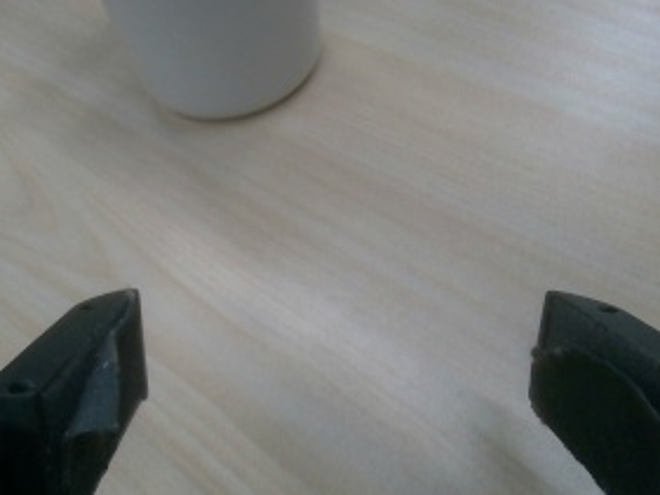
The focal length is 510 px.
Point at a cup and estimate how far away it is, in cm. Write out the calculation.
Location: (217, 55)
Edge pixels: (132, 59), (318, 59)
Size in pixels = 318 - 132 = 186 px
Real size ≈ 6.5 cm
Depth = focal length * real size / size in pixels = 510 * 6.5 / 186 = 17.8 cm
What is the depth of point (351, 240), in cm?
15.0
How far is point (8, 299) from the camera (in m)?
0.16
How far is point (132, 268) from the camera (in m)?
0.16
